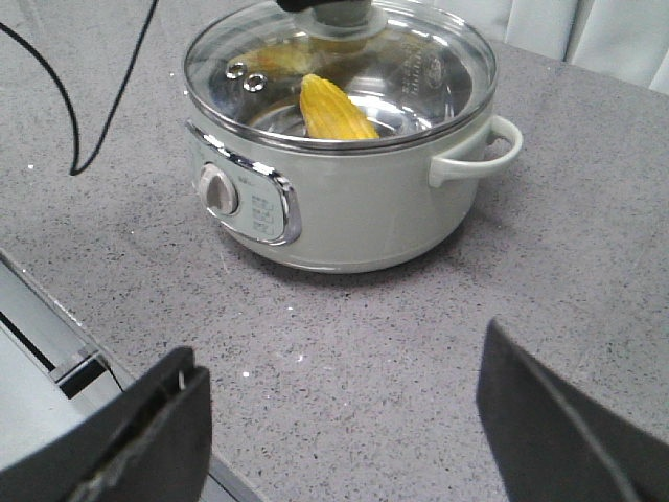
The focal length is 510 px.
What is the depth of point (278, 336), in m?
0.386
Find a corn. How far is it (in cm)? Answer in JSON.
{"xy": [332, 117], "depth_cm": 42.7}
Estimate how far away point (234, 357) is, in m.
0.374
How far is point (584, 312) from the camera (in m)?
0.402
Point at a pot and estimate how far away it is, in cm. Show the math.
Position in the image: (336, 206)
Opposite edges: (189, 136), (521, 136)
Size in the image = 521 - 189 = 332 px
Real size ~ 23.4 cm
Distance = focal length * real size / size in the image = 510 * 23.4 / 332 = 35.9 cm
